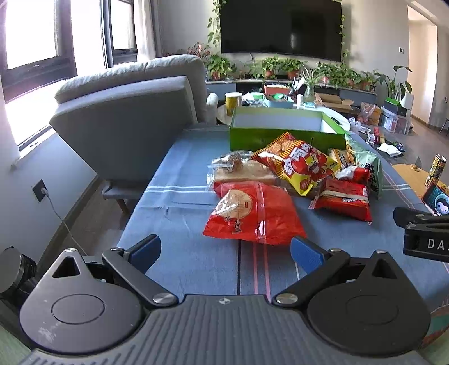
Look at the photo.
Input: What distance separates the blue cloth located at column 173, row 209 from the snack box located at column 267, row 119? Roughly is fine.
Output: 16 inches
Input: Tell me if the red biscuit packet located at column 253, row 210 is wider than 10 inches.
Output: No
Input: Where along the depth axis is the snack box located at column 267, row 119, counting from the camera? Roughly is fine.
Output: 24 inches
